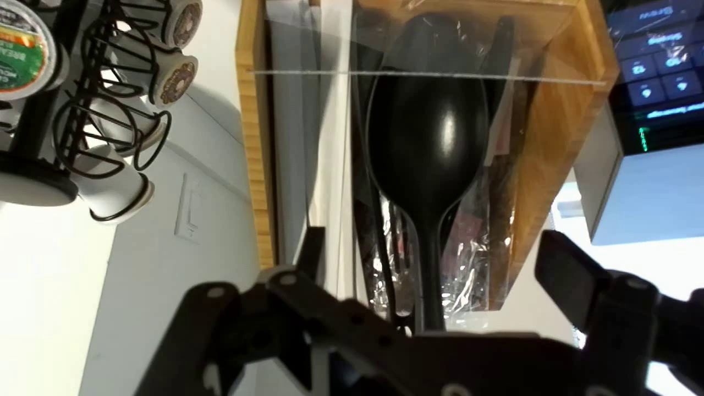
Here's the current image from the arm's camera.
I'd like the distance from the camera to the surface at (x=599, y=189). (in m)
0.327
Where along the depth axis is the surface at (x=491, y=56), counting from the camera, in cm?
19.5
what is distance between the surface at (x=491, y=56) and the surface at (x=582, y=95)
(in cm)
4.8
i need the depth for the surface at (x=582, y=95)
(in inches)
7.7
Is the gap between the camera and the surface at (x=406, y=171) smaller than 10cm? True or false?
False
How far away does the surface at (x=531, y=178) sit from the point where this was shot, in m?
0.250
